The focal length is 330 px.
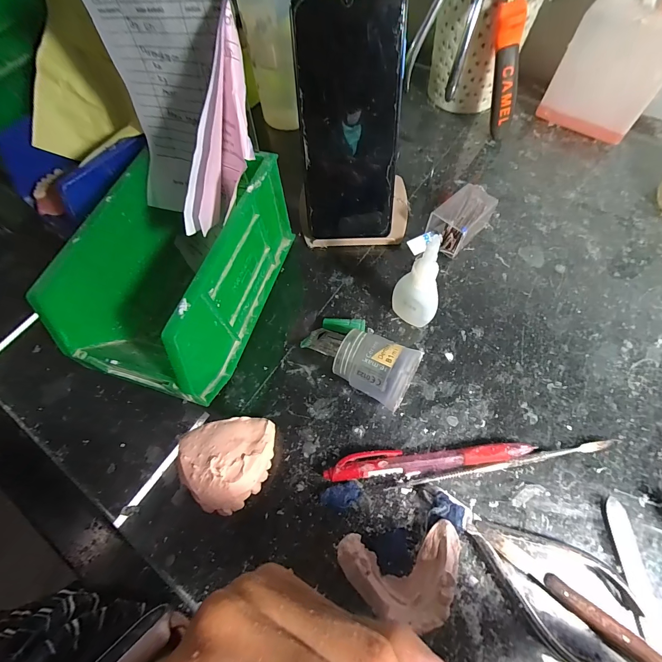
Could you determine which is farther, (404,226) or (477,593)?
(404,226)

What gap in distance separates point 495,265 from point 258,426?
23.7 cm

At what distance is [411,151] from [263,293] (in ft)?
0.749

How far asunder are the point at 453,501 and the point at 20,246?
585mm

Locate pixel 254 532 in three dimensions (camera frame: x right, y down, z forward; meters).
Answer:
(-0.049, 0.129, 0.212)

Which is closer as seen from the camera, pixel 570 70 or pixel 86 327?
pixel 86 327

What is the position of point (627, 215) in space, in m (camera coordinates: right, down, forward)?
(0.273, -0.106, 0.306)

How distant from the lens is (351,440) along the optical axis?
9.23 inches

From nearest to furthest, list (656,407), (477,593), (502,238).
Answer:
(477,593) < (656,407) < (502,238)

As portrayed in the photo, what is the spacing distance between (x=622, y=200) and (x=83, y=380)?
1.642ft

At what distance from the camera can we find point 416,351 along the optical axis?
218 mm

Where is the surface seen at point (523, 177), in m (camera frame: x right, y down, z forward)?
(0.193, -0.154, 0.333)

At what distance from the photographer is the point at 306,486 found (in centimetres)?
22.3

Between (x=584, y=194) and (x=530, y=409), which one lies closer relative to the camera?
(x=530, y=409)

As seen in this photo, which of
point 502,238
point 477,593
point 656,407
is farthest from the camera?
point 502,238

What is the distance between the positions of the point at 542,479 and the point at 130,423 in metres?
0.293

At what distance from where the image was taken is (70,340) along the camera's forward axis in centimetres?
22.4

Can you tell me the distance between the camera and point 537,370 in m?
0.249

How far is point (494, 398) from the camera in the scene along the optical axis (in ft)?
0.794

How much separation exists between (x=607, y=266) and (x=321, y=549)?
0.319 metres

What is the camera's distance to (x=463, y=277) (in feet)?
0.940

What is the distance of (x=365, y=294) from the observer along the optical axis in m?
0.286

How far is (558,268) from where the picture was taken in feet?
0.937
